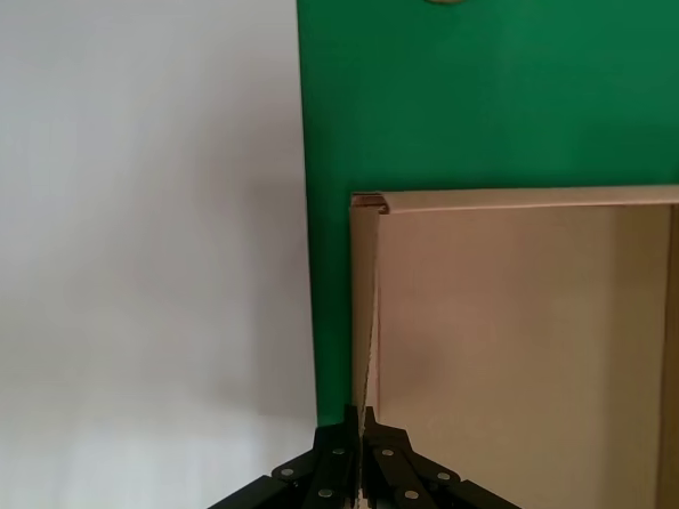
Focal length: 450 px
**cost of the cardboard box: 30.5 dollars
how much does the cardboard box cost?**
it costs 30.5 dollars.

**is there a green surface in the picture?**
yes, there's a green surface in view.

**Depth estimate for the point at (604, 462), please.**
23.2 cm.

**Depth to the point at (488, 334), please.**
I'd say 21.9 cm.

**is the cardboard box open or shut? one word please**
open

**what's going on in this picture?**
a black gripper is at the left edge of an open, empty-looking cardboard box that sits on a green surface, with a pale whitish area to the left.

**Quick one: how much further out is the point located at (481, 90) than the point at (57, 252)?**
Close to 3.6 cm.

